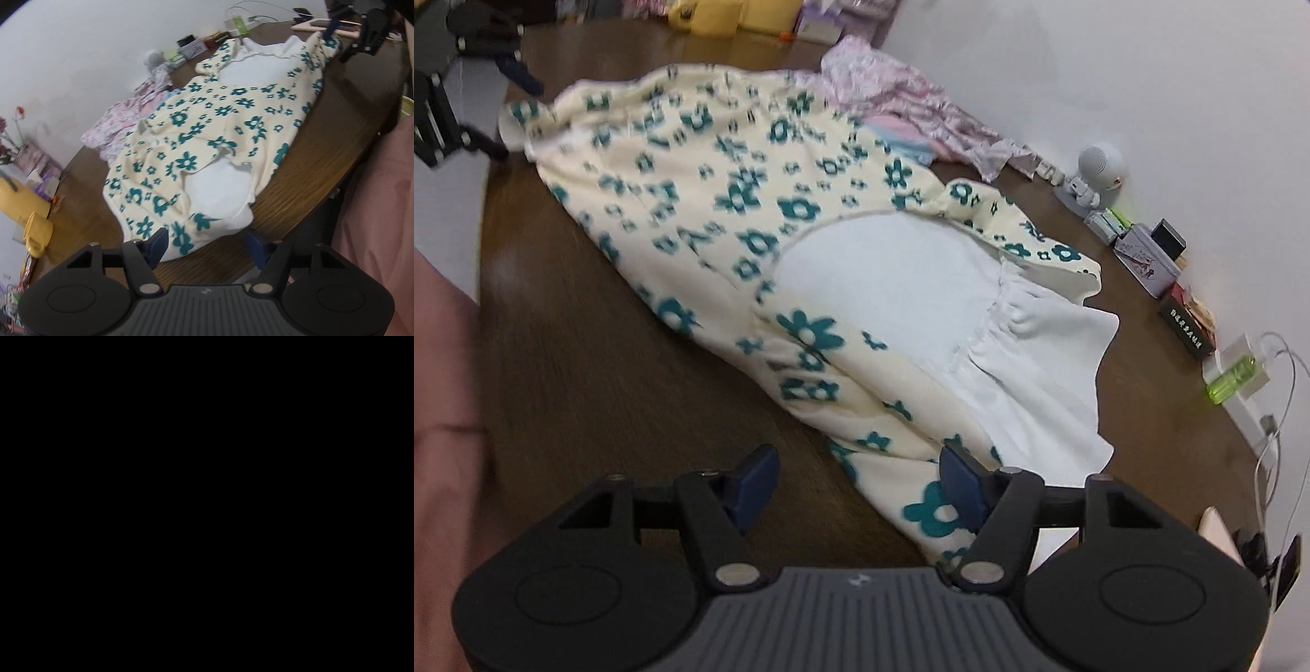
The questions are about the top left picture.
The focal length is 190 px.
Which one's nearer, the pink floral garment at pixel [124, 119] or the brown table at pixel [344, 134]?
The brown table.

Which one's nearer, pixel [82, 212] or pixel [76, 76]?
Pixel [82, 212].

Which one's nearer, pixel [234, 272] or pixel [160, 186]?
Pixel [234, 272].

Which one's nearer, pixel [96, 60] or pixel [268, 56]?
Pixel [268, 56].

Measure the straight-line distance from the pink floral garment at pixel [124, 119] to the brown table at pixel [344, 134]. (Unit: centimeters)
44.7 centimetres.

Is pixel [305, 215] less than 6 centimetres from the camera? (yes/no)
No.

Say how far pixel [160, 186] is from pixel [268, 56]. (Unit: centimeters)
37.9 centimetres.

